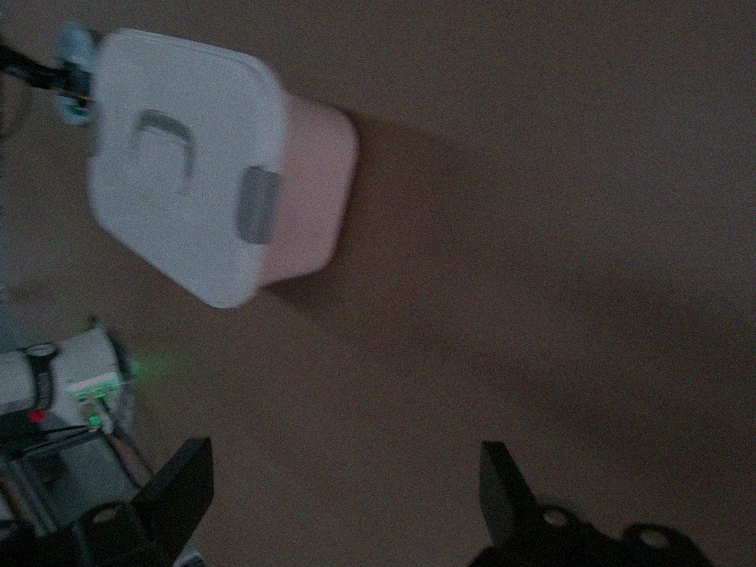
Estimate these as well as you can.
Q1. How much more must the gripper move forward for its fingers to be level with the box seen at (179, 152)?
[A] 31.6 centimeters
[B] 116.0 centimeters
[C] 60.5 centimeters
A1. [A]

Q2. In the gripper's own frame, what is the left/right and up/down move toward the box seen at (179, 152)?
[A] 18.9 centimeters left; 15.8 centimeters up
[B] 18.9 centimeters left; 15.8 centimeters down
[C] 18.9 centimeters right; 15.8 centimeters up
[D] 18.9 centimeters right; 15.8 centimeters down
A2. [A]

